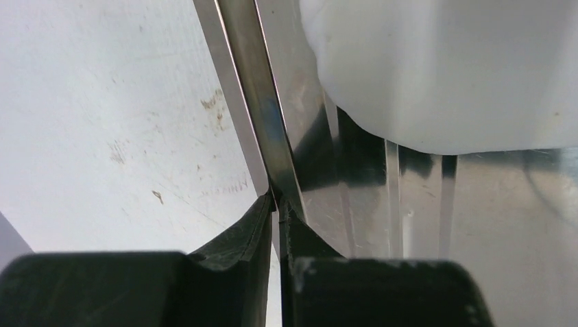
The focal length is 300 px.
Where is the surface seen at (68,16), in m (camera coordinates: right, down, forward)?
(-0.111, -0.074, 0.148)

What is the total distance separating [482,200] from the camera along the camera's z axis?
12.1 cm

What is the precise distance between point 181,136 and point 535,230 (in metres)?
0.171

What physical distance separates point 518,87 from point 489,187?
4.2cm

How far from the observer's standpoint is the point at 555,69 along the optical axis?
0.086 meters

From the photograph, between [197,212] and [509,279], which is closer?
[509,279]

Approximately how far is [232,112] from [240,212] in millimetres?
68

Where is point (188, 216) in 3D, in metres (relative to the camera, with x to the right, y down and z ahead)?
(-0.070, 0.037, 0.205)

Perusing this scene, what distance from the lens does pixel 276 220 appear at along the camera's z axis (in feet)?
0.514

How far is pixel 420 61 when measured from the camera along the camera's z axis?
9.6 centimetres

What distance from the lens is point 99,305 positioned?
0.096 ft

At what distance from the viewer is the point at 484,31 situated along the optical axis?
8.7 centimetres

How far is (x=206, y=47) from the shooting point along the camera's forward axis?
0.421 ft

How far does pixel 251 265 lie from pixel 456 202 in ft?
0.318

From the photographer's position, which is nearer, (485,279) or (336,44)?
(336,44)

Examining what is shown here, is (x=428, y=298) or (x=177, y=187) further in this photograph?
(x=177, y=187)

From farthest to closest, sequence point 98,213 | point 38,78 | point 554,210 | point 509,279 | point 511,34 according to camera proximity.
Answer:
point 98,213 > point 38,78 > point 509,279 > point 554,210 > point 511,34

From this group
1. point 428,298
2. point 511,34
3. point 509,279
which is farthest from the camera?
point 509,279

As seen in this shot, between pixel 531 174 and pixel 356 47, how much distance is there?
0.079 m

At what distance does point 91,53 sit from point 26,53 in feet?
0.184

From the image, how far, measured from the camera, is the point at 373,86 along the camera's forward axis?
10.6 cm

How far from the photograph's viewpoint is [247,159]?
15.2cm

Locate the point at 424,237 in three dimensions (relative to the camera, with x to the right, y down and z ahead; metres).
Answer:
(0.065, 0.035, 0.141)
